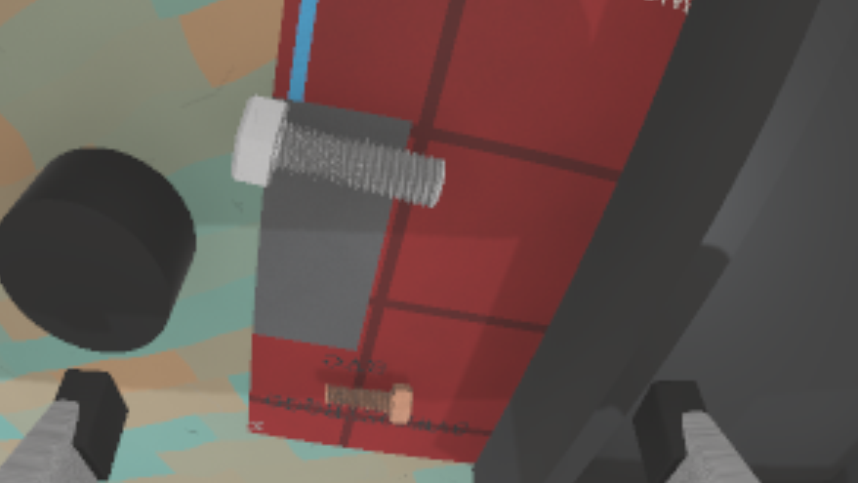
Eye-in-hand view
Measured left/right from the fingertips, the cap located at [98, 250] sits 5.6 centimeters to the left.
Laterally, the bolt located at [338, 159] lies away from the gripper tips by 0.8 centimeters to the left.
From the lens, the cap located at [98, 250] is about 11.3 centimeters away.
